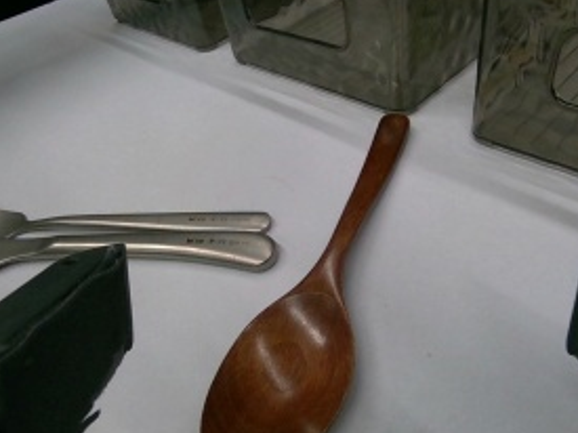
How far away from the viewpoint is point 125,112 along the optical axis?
0.307 m

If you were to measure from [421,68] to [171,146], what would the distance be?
0.143 metres

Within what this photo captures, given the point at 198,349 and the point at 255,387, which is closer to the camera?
the point at 255,387

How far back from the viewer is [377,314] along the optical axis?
160 millimetres

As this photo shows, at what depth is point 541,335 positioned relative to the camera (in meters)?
0.142

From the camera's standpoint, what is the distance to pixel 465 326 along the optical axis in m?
0.150

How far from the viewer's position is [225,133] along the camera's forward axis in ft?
0.866

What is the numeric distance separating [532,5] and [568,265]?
3.76 inches

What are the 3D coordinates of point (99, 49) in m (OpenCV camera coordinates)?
(-0.162, -0.143, 0.397)

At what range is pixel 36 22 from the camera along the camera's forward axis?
484 millimetres

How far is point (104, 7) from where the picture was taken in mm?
477

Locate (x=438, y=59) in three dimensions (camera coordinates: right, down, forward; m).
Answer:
(0.079, -0.082, 0.239)

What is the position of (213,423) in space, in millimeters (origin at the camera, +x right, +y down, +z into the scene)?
(-22, 61, 134)

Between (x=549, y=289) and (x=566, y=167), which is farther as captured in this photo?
(x=566, y=167)

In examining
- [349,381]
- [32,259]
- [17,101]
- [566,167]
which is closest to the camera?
[349,381]

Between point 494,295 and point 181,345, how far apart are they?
0.113 metres

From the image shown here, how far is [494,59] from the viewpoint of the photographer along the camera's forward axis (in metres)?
0.188

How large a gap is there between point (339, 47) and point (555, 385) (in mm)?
187

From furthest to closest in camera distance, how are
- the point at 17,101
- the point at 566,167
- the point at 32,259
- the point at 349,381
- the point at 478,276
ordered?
the point at 17,101
the point at 32,259
the point at 566,167
the point at 478,276
the point at 349,381

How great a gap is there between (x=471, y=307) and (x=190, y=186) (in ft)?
0.481

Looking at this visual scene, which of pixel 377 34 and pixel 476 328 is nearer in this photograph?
pixel 476 328

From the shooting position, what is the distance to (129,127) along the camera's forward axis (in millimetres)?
292

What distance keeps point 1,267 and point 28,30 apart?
35.4 centimetres
